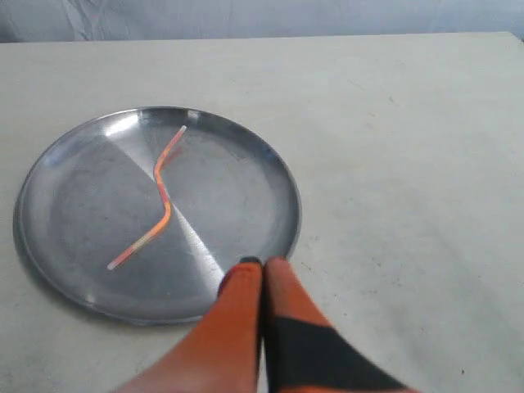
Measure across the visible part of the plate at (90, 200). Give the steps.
True size ≈ 26.0 cm
Opposite edges: (48, 283), (259, 137)
Apparent size = √((259 - 48)² + (283 - 137)²) = 257 px
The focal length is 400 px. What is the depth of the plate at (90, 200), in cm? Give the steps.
Distance from the camera = focal length × true size / apparent size = 400 × 26.0 / 257 = 40.5 cm
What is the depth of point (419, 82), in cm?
66.6
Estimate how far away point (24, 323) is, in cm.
30.4
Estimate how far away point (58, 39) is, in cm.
68.5
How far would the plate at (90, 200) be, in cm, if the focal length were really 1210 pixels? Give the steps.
Distance from the camera = focal length × true size / apparent size = 1210 × 26.0 / 257 = 122.4 cm
